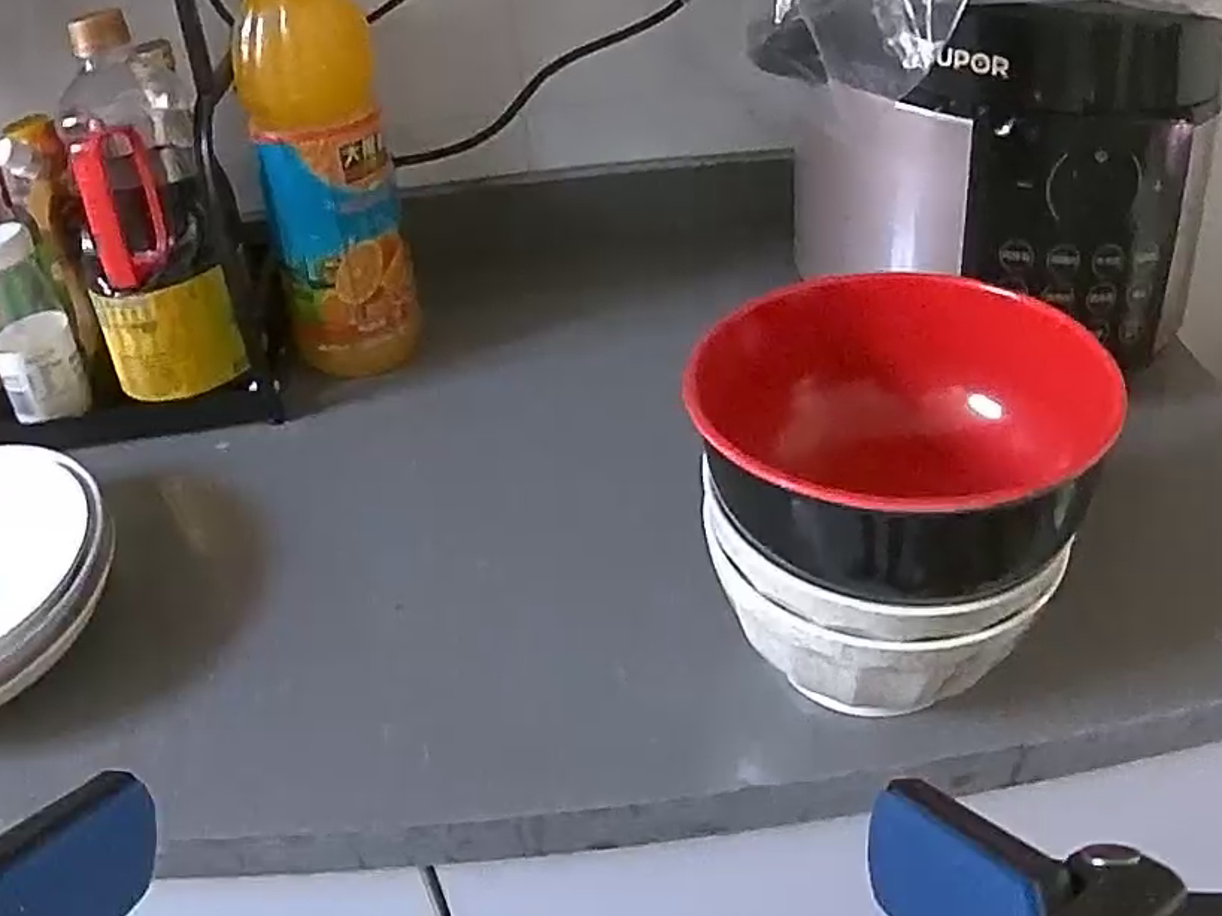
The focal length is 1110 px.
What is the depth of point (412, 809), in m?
0.45
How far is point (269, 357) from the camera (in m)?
0.73
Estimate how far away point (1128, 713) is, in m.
0.43
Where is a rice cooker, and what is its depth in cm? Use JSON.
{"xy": [1045, 163], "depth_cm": 49.3}
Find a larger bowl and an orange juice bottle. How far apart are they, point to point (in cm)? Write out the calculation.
Larger bowl: pixel (904, 439), depth ≈ 47.1 cm
Orange juice bottle: pixel (308, 94), depth ≈ 58.7 cm
Offset in the image plane ≈ 35.2 cm
Depth offset = 58.7 - 47.1 = 11.6 cm
Straight-line distance = sqrt(offset in the image plane^2 + depth offset^2) = sqrt(35.2^2 + 11.6^2) = 37.1 cm
